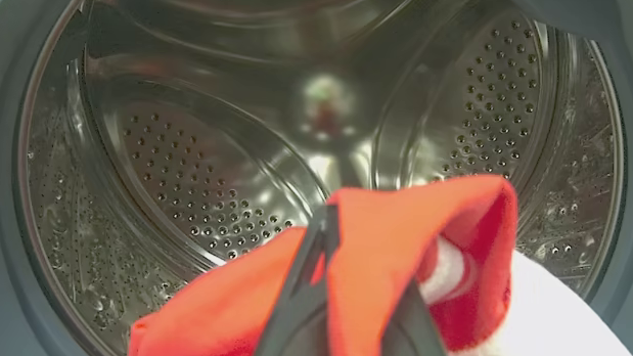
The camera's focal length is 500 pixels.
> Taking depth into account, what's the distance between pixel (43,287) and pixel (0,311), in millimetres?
Estimated: 34 mm.
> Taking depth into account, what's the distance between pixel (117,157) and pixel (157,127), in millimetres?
Estimated: 41 mm.
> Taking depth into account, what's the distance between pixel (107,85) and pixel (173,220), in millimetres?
Estimated: 127 mm.
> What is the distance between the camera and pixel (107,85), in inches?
Approximately 16.2 in.
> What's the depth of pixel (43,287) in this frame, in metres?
It's roughly 0.245 m from the lens.
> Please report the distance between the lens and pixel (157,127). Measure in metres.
Looks like 0.438 m.
